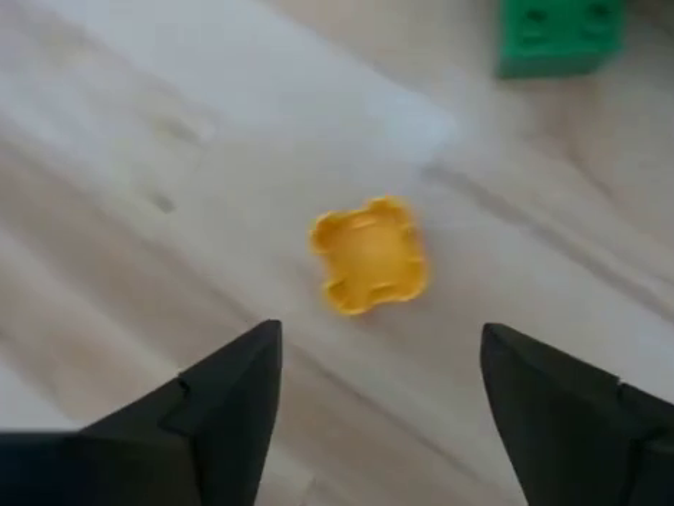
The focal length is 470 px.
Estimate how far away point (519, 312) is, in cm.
15.4
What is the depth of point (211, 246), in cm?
17.3
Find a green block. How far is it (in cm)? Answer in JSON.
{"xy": [561, 35], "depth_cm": 13.1}
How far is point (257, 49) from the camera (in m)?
0.167
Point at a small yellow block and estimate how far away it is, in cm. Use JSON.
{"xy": [365, 243], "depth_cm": 14.8}
